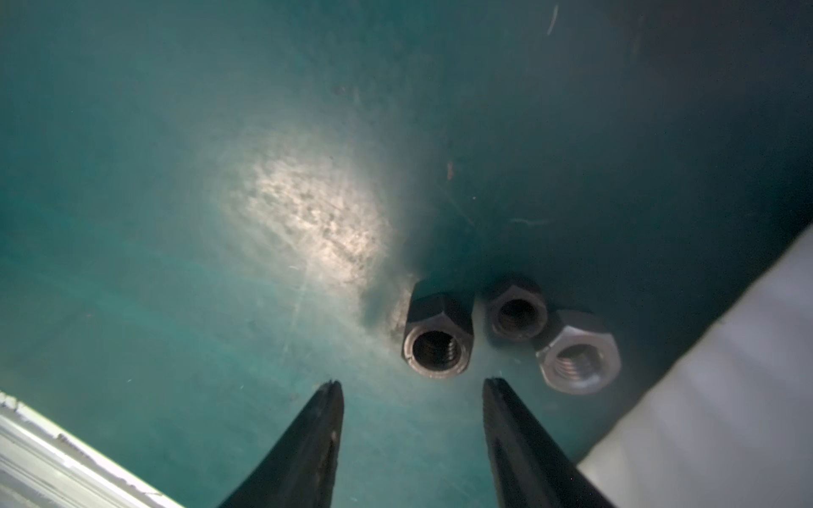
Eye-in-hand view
A grasp on the darker nut at (x=438, y=332) requires a jaw opening of about 0.02 metres.
In this image, the depth of the brighter nut at (x=577, y=352) is roughly 0.10 metres.
The actual distance between the darker nut at (x=438, y=332) and the brighter nut at (x=577, y=352) is close to 0.05 metres.
The camera depth at the darker nut at (x=438, y=332) is 0.10 metres.
